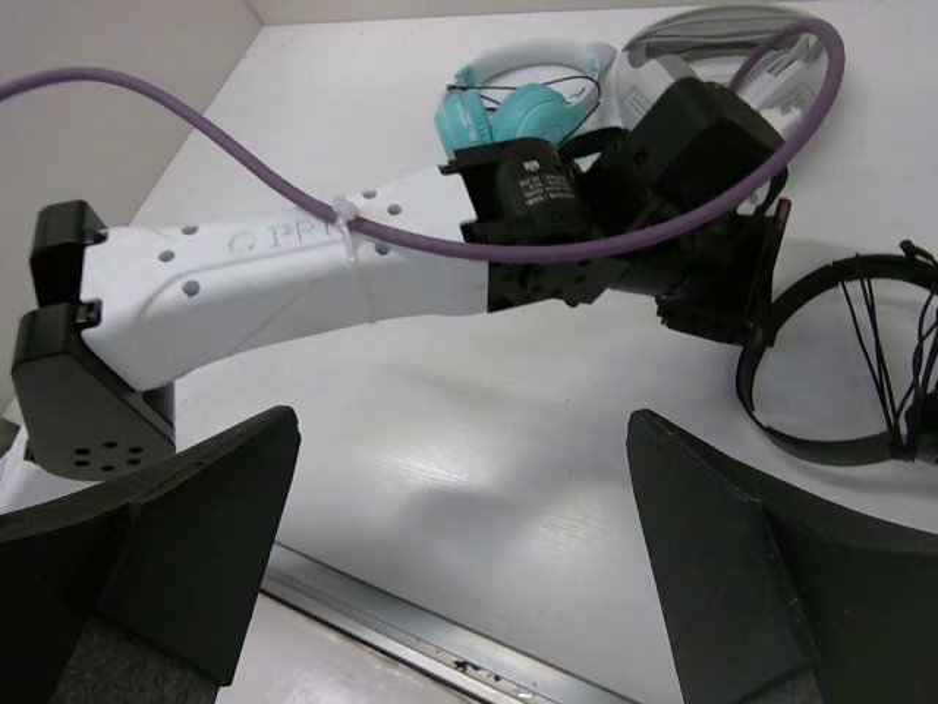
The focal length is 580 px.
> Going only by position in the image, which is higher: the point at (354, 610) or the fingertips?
the fingertips
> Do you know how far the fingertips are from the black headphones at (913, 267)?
about 0.394 m
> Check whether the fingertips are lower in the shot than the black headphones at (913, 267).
yes
